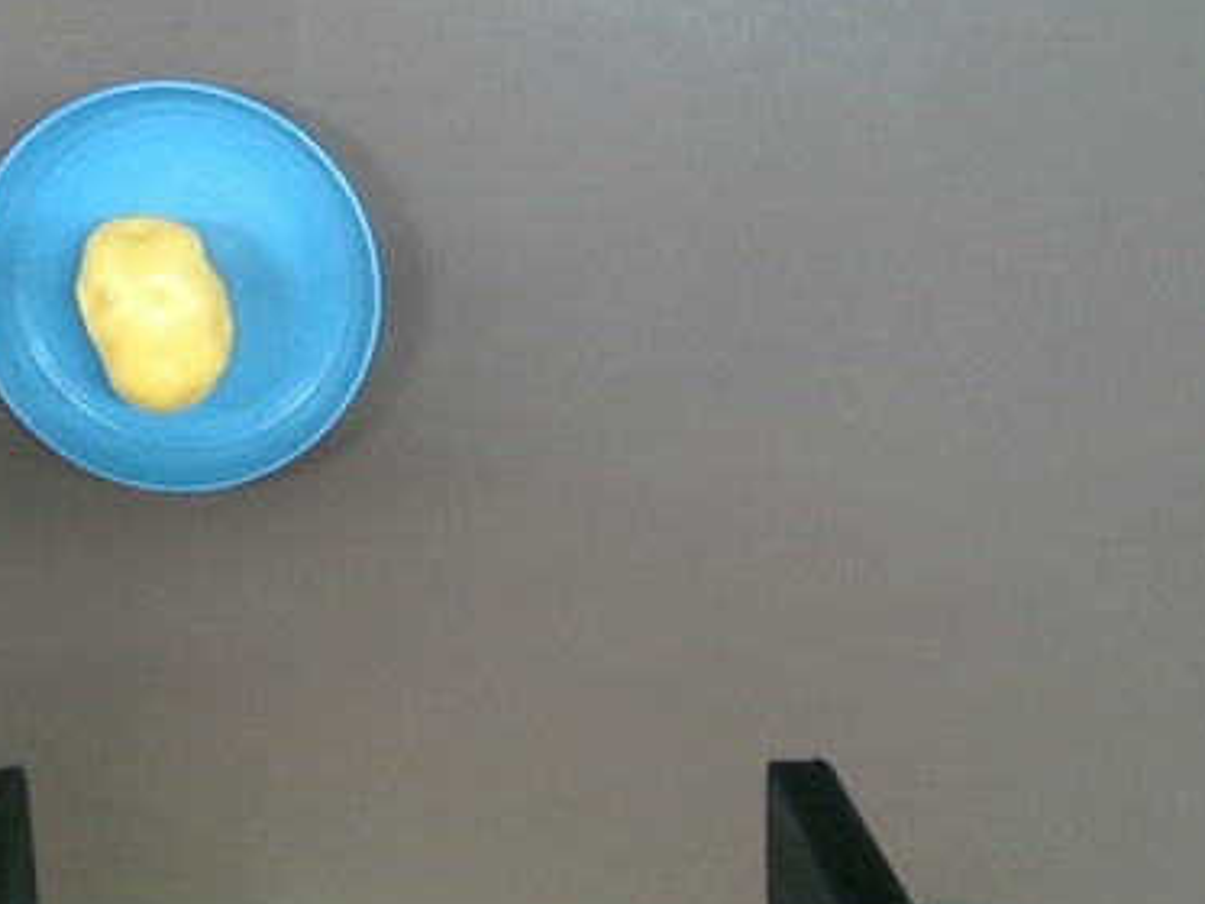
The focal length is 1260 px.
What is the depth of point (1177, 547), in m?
0.647
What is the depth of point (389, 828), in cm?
67.6
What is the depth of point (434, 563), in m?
0.646
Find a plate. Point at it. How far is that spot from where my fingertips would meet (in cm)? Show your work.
Where the fingertips would meet: pixel (400, 786), depth ~ 16.4 cm
Plate: pixel (205, 156), depth ~ 59.7 cm
Ahead = object depth - fingertip depth = 59.7 - 16.4 = 43.3 cm
Right of the fingertips ~ -12.2 cm
Down from the fingertips ~ -14.3 cm
Total distance = sqrt(ahead**2 + right**2 + down**2) = sqrt(43.3**2 + (-12.2)**2 + (-14.3)**2) = 47.2 cm
